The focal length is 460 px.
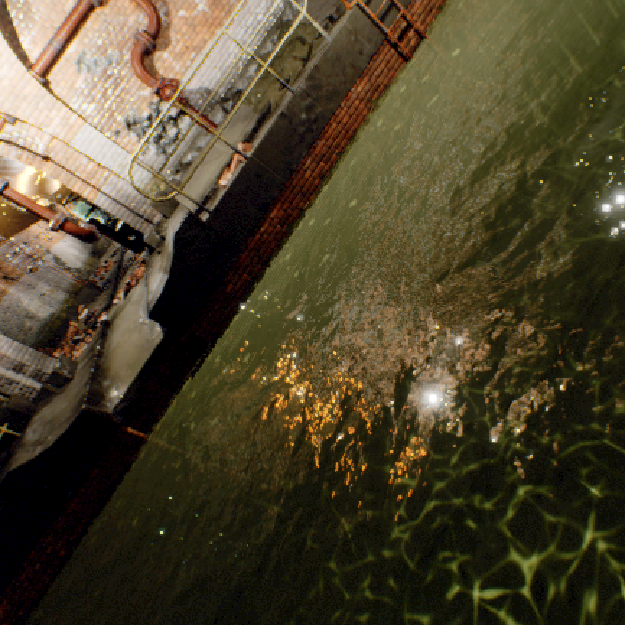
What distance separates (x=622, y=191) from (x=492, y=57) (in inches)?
128

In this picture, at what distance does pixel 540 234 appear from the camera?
26.4 feet

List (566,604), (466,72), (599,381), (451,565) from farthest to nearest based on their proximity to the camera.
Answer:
(466,72) > (451,565) > (599,381) > (566,604)

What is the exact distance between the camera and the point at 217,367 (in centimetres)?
804

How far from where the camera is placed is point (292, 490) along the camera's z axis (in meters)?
9.26

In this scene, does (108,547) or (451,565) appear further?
(108,547)

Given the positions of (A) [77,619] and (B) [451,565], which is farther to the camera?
(A) [77,619]

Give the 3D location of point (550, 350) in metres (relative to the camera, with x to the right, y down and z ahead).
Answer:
(3.74, 0.57, 7.14)

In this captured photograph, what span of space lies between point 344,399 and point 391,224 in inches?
133

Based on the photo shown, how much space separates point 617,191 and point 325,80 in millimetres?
5223

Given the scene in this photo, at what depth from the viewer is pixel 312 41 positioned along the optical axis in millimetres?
7524

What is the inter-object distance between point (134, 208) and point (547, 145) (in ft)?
26.1

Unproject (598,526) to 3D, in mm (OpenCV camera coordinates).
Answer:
(3471, 2560, 5660)

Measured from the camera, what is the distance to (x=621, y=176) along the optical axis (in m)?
7.50

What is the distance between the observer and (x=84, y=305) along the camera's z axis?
1384 centimetres

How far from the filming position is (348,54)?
692 centimetres

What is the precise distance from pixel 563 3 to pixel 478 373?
698 cm

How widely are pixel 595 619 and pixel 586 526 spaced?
95 cm

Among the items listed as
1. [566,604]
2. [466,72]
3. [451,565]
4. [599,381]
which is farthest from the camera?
[466,72]

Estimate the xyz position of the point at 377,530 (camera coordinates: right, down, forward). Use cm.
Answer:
(112, 364, 806)

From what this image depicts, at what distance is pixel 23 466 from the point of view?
7.20 metres

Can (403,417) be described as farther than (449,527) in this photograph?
Yes

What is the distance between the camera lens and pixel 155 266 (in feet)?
30.1
